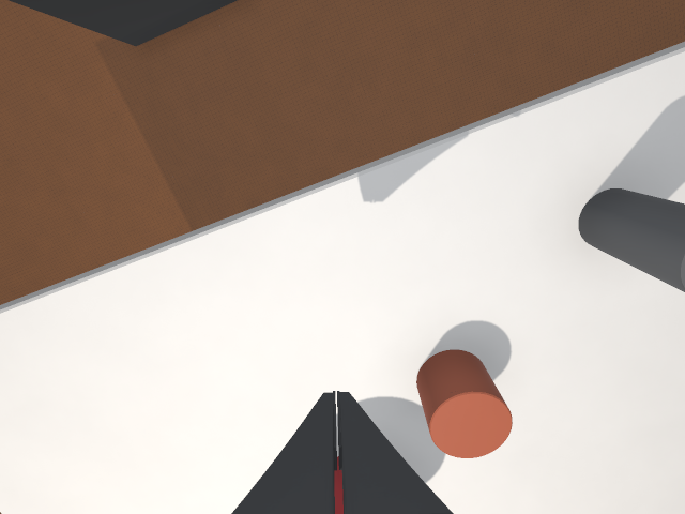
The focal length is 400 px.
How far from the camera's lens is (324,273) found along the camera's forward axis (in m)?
0.260

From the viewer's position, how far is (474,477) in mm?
315

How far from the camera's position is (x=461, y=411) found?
23.8 centimetres

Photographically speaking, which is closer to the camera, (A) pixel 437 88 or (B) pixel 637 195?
(B) pixel 637 195

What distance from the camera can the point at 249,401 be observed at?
0.293 metres

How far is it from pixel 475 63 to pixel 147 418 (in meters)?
0.953

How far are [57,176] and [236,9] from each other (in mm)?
604

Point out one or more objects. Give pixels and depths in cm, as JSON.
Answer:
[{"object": "cylinder", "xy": [462, 405], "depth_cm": 23.7}]

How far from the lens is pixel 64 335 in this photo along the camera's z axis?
0.904 ft

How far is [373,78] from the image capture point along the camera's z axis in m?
0.929

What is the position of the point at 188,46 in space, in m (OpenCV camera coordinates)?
(-0.350, -0.479, 0.908)

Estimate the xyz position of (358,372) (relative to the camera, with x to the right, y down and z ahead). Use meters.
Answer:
(0.011, 0.082, 0.285)

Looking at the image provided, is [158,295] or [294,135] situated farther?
[294,135]

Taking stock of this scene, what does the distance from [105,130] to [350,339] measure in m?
0.973

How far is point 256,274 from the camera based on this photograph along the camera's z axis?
26.1cm

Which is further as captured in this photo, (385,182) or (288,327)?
(288,327)

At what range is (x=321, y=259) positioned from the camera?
25.7 centimetres

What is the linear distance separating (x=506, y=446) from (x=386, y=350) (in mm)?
126
